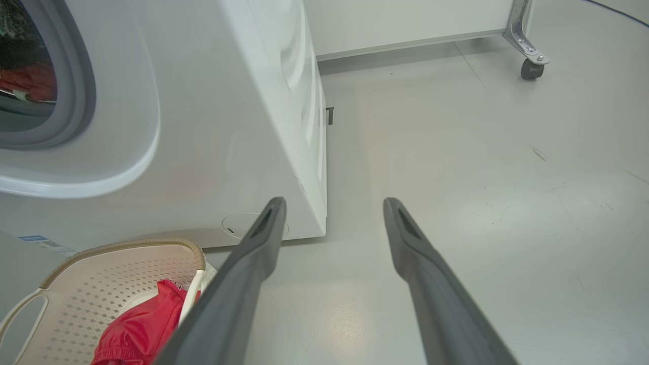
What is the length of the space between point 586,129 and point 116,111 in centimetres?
86.6

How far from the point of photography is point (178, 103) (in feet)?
0.78

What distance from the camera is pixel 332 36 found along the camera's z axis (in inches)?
29.32

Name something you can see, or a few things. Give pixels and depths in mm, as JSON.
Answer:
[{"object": "caster wheel", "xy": [532, 68], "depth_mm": 643}, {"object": "washing machine", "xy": [213, 126], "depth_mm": 260}, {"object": "basket", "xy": [101, 283], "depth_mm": 424}]

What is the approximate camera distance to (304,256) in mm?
480

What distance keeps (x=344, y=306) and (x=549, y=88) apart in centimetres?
76.8

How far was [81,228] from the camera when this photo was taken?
41.6cm

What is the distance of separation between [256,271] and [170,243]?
373 mm

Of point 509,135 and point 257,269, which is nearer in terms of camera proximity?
point 257,269

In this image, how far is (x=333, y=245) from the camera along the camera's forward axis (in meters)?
0.48

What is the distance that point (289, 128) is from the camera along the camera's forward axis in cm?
30.7

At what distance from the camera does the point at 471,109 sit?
0.65 m

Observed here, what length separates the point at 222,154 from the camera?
0.29 meters

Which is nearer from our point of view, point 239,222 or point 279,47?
point 279,47

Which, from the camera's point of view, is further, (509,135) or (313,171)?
(509,135)

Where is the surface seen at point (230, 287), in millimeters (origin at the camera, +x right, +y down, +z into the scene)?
(-26, 24, 69)

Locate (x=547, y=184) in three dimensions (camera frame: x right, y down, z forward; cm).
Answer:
(44.2, -2.9, 48.0)

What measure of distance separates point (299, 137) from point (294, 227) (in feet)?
0.51
